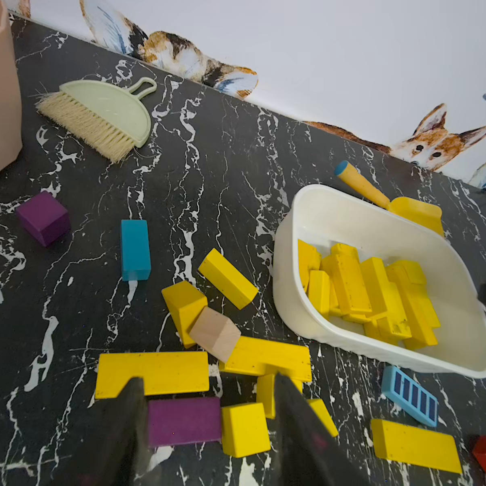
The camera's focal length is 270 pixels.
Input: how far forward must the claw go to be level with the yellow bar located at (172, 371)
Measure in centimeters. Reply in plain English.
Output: Depth-wise, along the approach, the yellow bar located at (172, 371) lies in front of the fingers by 9.1 cm.
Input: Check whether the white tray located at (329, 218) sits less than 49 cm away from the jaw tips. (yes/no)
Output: Yes.
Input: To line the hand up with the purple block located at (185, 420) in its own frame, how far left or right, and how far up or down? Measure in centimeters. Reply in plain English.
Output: Aligning the claw with the purple block located at (185, 420) in the gripper's own frame takes 2.0 cm left and 12.7 cm down.
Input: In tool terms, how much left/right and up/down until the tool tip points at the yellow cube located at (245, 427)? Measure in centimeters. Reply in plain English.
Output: Along its own axes, the gripper should go toward the yellow cube located at (245, 427) by 2.6 cm right and 13.0 cm down.
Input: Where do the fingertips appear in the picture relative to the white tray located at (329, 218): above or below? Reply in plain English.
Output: The fingertips appear below the white tray located at (329, 218) in the picture.
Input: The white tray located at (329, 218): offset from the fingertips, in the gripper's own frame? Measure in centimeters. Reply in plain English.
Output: Measured from the fingertips in the gripper frame, the white tray located at (329, 218) lies 14.9 cm right, 4.8 cm down and 25.4 cm forward.
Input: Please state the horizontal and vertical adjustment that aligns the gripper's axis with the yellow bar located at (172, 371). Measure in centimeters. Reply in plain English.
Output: The alignment correction needed for the yellow bar located at (172, 371) in gripper coordinates is 3.2 cm left and 10.6 cm down.
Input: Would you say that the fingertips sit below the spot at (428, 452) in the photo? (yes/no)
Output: No.
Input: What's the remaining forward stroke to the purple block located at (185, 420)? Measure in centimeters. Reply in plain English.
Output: The along-axis distance from the fingertips to the purple block located at (185, 420) works out to 6.6 cm.
